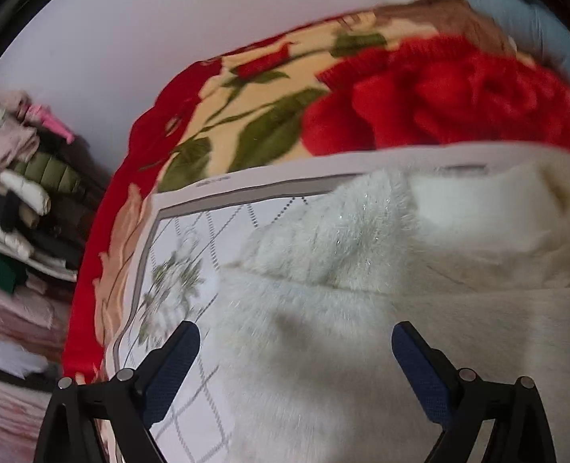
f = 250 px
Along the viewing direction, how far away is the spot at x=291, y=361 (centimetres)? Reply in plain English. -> Measured from the camera, the spot at x=291, y=361 is 15.3 cm away.
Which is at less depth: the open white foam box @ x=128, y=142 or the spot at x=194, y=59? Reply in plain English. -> I can't see the open white foam box here.
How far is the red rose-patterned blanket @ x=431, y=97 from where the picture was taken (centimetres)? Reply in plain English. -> The distance from the camera to the red rose-patterned blanket @ x=431, y=97 is 21.5 cm.
